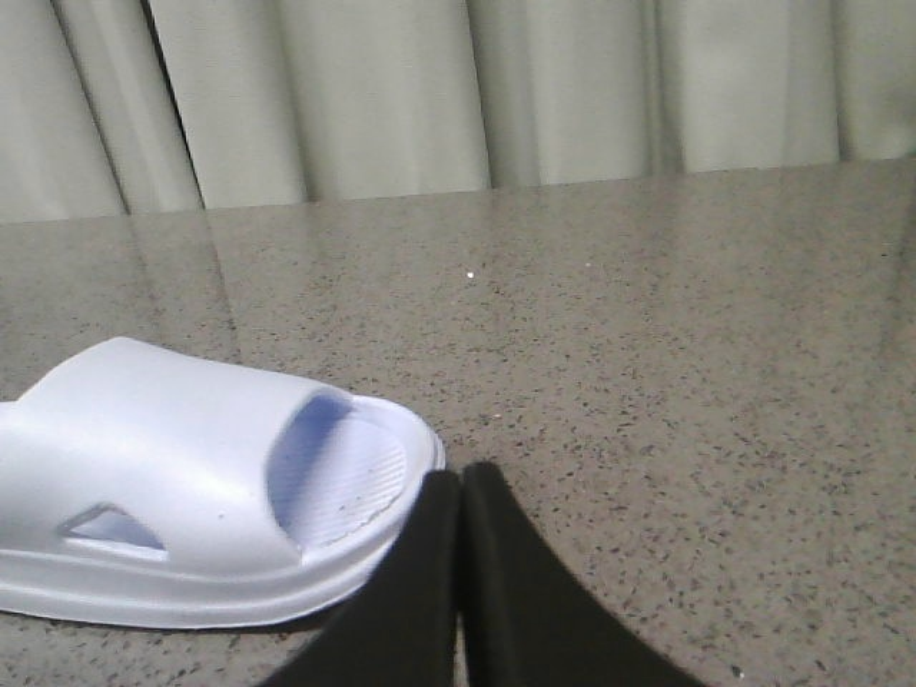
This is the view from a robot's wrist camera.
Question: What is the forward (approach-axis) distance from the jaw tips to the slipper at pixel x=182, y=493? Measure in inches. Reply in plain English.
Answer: 2.7 in ahead.

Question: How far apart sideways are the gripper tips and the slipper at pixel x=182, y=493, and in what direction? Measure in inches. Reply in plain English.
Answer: About 3.0 in to the left.

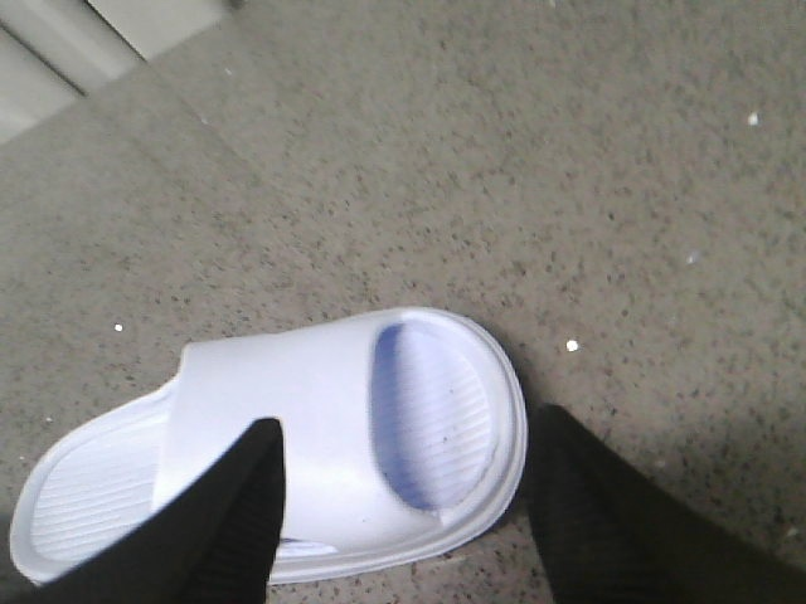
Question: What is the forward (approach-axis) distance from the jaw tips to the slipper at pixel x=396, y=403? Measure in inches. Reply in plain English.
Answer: 4.2 in ahead.

